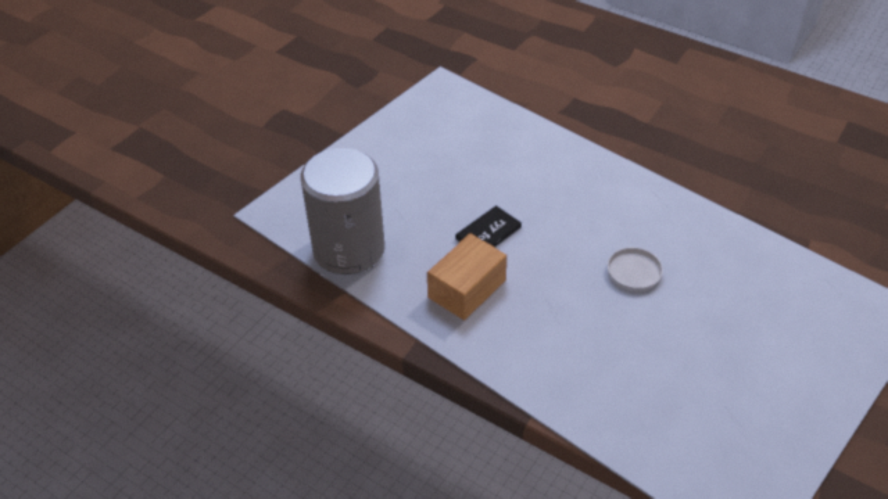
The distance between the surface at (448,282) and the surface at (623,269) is 7.3in.
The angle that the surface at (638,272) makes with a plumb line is 90°.
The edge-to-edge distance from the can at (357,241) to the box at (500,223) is 2.9in.
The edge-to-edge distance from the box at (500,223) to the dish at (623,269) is 3.9in.
